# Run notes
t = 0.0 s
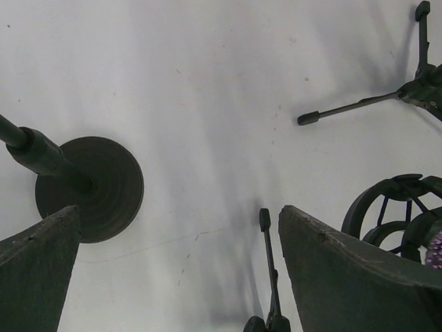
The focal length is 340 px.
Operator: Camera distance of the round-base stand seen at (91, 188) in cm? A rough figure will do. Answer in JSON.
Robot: {"value_cm": 32}
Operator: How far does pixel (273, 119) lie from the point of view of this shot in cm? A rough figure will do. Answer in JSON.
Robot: {"value_cm": 38}
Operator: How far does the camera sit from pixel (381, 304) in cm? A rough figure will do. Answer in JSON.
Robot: {"value_cm": 8}
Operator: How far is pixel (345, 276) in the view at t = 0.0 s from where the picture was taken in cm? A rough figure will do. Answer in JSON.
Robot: {"value_cm": 9}
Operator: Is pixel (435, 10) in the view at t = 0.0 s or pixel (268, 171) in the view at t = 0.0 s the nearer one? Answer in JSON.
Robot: {"value": "pixel (268, 171) in the view at t = 0.0 s"}
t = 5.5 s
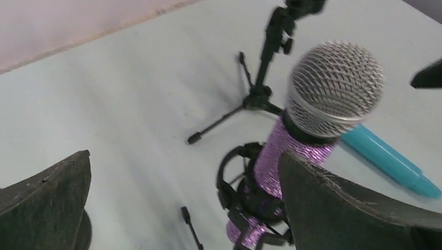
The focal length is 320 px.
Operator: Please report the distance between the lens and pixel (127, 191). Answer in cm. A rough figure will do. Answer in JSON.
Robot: {"value_cm": 44}
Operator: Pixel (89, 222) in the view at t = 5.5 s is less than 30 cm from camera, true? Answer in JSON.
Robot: {"value": false}
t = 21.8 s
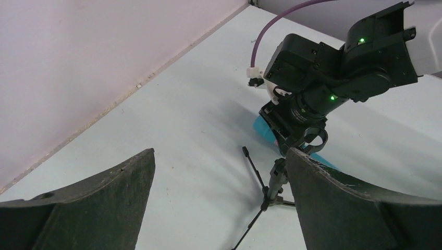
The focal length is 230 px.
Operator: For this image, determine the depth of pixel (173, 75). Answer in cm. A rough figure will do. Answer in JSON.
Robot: {"value_cm": 63}
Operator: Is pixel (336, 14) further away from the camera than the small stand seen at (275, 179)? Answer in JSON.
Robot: {"value": true}
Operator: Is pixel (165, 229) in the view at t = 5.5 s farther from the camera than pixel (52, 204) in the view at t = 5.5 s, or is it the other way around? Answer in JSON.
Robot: {"value": "pixel (165, 229) in the view at t = 5.5 s"}
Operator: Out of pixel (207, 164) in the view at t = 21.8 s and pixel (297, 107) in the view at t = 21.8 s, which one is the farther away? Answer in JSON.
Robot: {"value": "pixel (207, 164) in the view at t = 21.8 s"}
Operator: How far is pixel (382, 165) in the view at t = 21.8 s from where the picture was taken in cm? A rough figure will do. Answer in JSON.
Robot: {"value_cm": 44}
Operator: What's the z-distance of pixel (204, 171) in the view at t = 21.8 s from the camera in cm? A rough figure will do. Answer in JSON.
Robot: {"value_cm": 47}
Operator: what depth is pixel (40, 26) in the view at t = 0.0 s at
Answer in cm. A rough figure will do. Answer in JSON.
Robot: {"value_cm": 38}
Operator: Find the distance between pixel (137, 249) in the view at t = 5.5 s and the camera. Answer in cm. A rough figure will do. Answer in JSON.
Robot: {"value_cm": 40}
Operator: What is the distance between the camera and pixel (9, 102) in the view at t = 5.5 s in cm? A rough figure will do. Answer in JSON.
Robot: {"value_cm": 50}
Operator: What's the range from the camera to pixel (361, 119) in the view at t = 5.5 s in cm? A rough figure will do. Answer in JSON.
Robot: {"value_cm": 19}
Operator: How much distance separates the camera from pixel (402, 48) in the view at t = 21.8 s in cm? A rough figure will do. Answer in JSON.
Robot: {"value_cm": 21}
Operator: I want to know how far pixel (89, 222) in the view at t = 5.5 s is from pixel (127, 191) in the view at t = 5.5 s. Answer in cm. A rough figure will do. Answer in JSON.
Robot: {"value_cm": 6}
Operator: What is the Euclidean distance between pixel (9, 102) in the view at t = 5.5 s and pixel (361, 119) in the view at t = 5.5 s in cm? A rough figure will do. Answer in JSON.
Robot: {"value_cm": 54}
